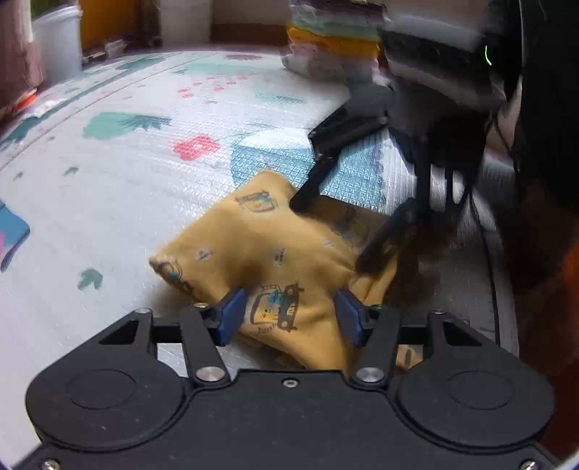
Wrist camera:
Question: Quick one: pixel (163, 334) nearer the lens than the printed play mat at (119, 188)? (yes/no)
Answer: yes

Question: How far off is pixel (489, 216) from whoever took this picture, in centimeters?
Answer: 27.2 centimeters

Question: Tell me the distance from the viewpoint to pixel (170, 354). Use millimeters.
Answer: 143 millimeters

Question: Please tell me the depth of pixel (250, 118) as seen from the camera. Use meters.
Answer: 0.373 meters

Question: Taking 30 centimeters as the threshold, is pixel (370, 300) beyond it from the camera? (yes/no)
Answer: no

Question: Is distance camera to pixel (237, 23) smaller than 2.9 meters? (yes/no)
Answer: yes

